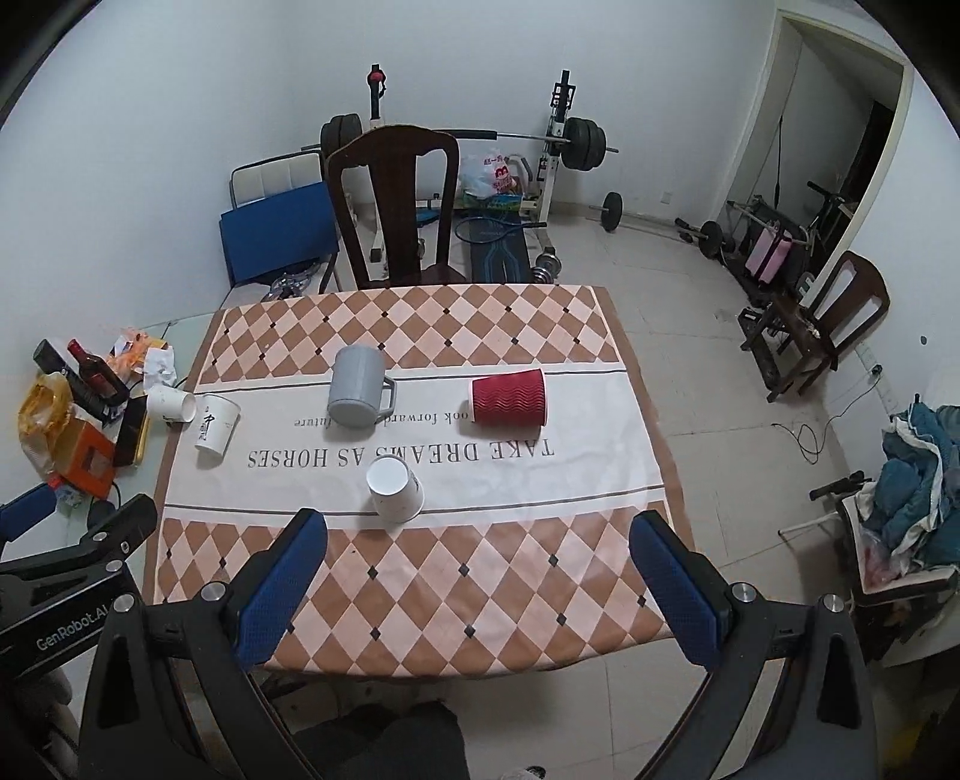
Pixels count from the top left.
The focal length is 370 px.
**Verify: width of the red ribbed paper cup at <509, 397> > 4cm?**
yes

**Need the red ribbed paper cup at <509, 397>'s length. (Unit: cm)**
About 10.7cm, I think.

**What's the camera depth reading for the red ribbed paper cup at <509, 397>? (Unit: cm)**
Estimated at 51.5cm.

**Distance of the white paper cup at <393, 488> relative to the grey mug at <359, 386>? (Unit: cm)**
Around 16.7cm.

